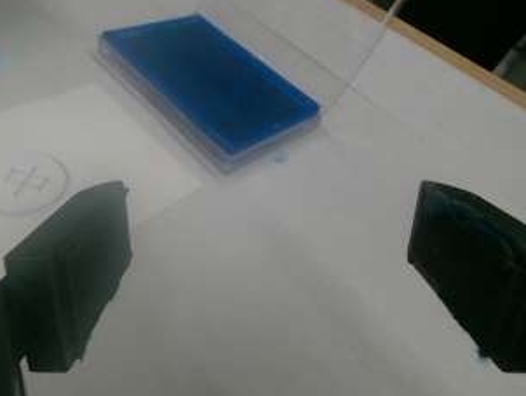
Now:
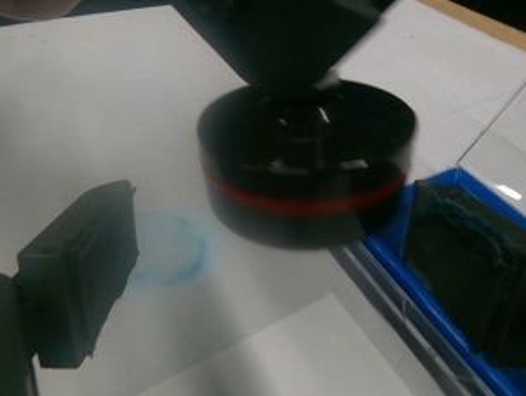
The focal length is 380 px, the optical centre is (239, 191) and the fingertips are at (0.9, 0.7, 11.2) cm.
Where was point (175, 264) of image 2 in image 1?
out of view
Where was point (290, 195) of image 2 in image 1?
out of view
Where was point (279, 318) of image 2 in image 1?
[51, 95]
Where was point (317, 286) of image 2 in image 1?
[79, 77]
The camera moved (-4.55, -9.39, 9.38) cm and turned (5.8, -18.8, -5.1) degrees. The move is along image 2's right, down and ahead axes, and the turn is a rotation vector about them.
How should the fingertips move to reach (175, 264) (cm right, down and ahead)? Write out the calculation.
Same point in image 1: out of view, so can't triangulate
Estimated depth ≈ 17.9 cm
Right of the camera = (x - centre x) * depth / focal length = (175 - 239) * 17.9 / 380 = -3.0 cm
Down from the camera = (y - centre y) * depth / focal length = (264 - 191) * 17.9 / 380 = 3.4 cm
Offset = (right, down, depth) - fingertips = (-3.0, 3.4, 17.9) - (0.9, 0.7, 11.2) = (-3.9, 2.7, 6.7) cm
Between the fingers? no
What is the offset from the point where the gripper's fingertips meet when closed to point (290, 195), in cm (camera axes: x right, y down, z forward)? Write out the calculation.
Same point in image 1: out of view, so can't triangulate
Estimated depth ≈ 7.6 cm
Right of the camera = (x - centre x) * depth / focal length = (290 - 239) * 7.6 / 380 = 1.0 cm
Down from the camera = (y - centre y) * depth / focal length = (195 - 191) * 7.6 / 380 = 0.1 cm
Offset = (right, down, depth) - fingertips = (1.0, 0.1, 7.6) - (0.9, 0.7, 11.2) = (0.1, -0.6, -3.6) cm
Between the fingers? maybe
